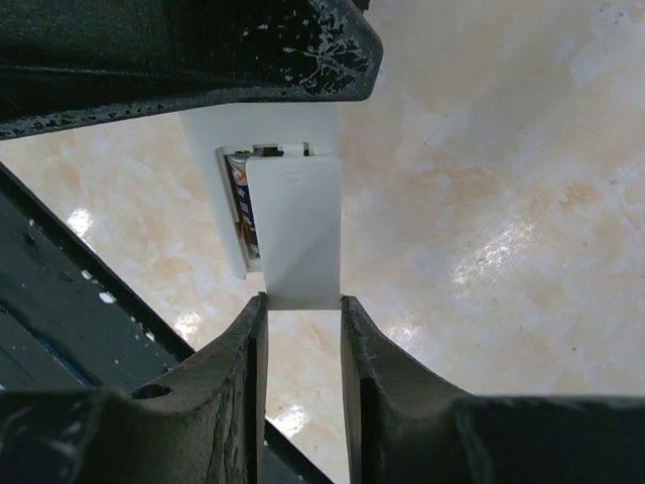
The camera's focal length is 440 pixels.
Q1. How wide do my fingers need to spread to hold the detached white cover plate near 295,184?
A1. 2.4 centimeters

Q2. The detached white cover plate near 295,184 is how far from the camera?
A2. 11.6 centimeters

